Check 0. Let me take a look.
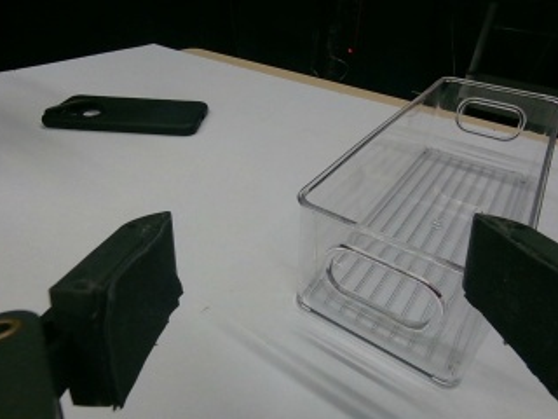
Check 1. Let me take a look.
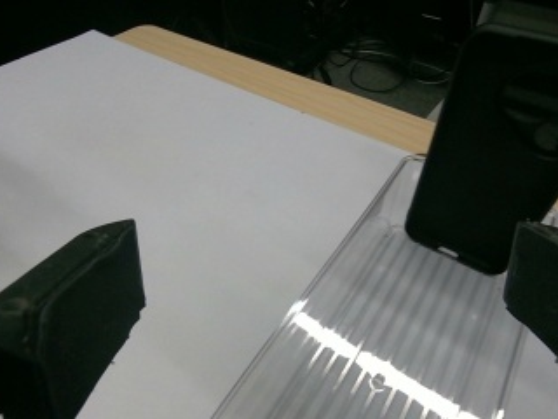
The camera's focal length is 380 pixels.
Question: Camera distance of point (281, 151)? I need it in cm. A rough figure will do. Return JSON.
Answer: {"estimate_cm": 39}

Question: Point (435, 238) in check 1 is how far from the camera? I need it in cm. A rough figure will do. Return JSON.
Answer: {"estimate_cm": 29}

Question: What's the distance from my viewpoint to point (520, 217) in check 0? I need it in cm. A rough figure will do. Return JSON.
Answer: {"estimate_cm": 29}

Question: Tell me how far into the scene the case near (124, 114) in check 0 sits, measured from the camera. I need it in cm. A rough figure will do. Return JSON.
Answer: {"estimate_cm": 41}

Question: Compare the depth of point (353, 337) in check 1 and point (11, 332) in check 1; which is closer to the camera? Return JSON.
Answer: {"estimate": "point (11, 332) in check 1"}

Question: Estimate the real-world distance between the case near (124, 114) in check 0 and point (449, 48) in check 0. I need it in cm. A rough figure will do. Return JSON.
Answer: {"estimate_cm": 171}

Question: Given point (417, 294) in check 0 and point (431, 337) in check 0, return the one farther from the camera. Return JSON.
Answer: {"estimate": "point (417, 294) in check 0"}

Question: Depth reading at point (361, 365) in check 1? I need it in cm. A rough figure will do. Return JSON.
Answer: {"estimate_cm": 24}

